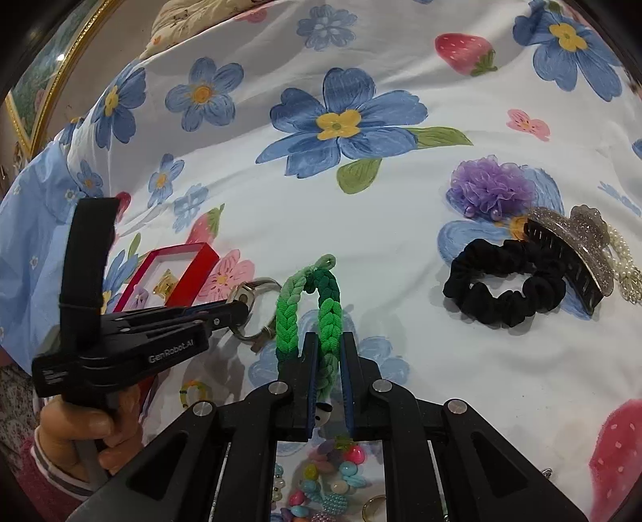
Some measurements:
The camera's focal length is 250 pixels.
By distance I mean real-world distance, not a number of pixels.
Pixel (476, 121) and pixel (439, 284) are 11.3 inches apart.
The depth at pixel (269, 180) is 12.9 inches.
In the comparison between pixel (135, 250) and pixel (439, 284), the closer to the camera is pixel (439, 284).
